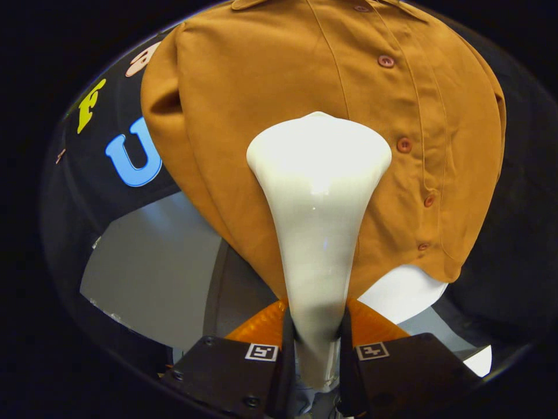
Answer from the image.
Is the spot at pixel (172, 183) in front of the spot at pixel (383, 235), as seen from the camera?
no
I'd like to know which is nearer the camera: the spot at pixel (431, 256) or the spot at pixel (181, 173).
the spot at pixel (181, 173)
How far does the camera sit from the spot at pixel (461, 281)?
0.477 meters
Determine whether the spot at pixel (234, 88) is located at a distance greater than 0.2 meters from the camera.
no
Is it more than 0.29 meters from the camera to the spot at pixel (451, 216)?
no
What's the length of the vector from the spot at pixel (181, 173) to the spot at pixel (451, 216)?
0.318 meters
